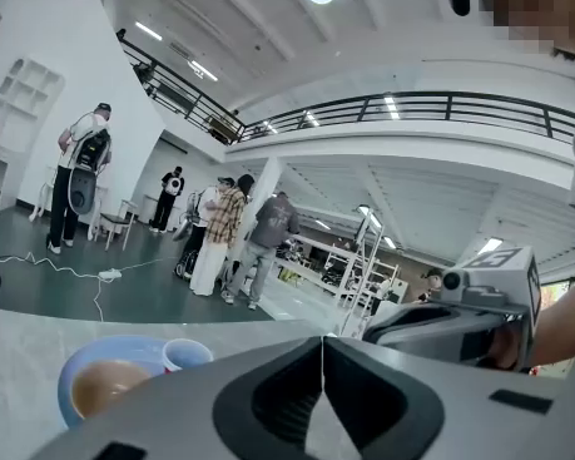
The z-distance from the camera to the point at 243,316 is 7.3ft.
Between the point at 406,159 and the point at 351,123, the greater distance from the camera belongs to the point at 351,123.
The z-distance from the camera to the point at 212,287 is 8.0ft.
